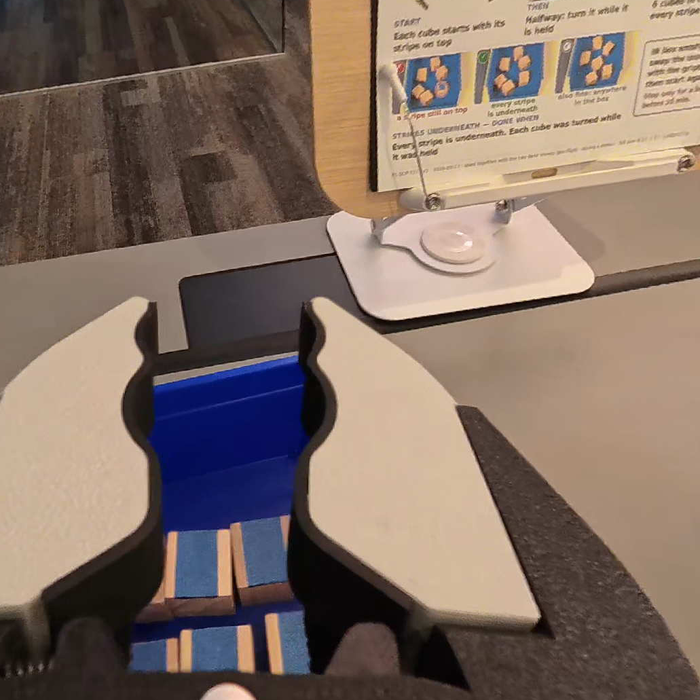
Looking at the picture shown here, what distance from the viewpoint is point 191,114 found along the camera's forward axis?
221.5 cm

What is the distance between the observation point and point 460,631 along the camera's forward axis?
6.6cm

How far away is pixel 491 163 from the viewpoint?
1.357 ft

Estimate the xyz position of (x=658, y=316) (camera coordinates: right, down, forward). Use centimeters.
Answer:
(25.8, -3.0, 55.3)

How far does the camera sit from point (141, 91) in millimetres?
2341

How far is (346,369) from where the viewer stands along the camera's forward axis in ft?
0.34

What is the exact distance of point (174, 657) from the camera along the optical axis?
0.28 m

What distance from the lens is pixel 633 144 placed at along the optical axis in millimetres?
445

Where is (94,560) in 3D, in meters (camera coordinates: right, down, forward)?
(-0.032, 0.026, 0.062)

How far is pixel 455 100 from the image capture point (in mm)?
387

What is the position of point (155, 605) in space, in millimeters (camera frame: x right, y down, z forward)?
(-114, 147, 300)

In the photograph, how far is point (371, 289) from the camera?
53.2 centimetres
